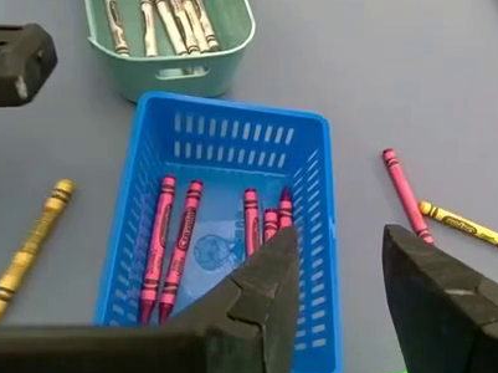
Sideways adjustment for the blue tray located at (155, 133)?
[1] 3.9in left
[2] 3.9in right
1
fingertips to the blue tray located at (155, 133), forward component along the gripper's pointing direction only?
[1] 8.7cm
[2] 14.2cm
2
